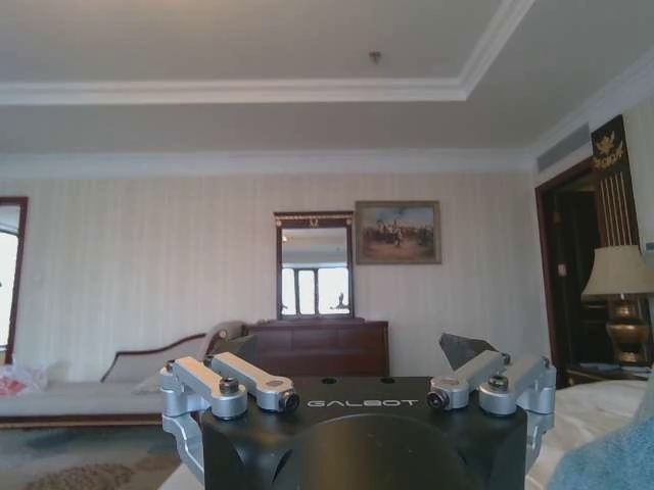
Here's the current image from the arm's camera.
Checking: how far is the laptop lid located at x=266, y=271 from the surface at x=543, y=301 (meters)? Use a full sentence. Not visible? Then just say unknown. unknown
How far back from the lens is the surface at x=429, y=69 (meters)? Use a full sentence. The surface at x=429, y=69 has a depth from the camera of 2.72 m.
